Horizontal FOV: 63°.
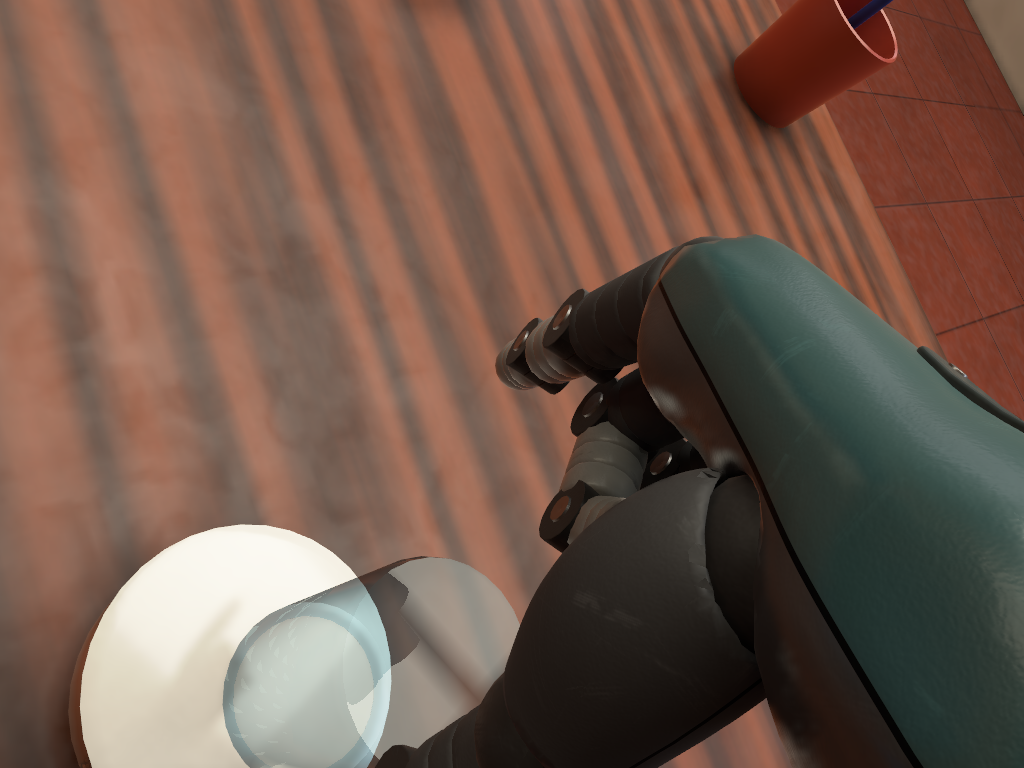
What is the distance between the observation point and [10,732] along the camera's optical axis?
26.8 centimetres

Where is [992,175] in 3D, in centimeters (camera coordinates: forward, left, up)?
(349.6, -201.6, 87.5)

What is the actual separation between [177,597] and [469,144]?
320mm

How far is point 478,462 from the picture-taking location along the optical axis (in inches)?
16.42

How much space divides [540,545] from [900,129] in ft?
10.356

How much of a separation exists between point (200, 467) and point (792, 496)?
0.291 metres

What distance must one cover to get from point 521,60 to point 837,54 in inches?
10.86

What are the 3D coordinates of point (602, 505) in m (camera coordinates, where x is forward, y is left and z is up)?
(0.160, -0.017, -0.023)

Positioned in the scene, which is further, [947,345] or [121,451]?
[947,345]

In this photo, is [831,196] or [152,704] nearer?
[152,704]

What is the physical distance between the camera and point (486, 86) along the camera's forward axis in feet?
1.726

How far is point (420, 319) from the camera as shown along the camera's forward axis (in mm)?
428

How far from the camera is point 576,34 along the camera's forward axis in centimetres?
60.8

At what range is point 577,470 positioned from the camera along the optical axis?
0.575 ft

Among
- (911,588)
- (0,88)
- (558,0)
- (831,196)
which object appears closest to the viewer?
(911,588)

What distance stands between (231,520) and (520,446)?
0.157 metres

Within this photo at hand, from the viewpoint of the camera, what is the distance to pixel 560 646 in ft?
0.345

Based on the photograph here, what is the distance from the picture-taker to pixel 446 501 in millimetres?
398

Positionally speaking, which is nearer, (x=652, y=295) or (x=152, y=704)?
(x=652, y=295)

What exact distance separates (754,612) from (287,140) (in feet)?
1.264

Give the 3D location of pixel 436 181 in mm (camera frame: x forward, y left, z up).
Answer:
(470, 43, 114)

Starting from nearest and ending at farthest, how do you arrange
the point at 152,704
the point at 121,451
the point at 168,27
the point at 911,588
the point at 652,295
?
the point at 911,588, the point at 652,295, the point at 152,704, the point at 121,451, the point at 168,27

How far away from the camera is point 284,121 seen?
42.1cm
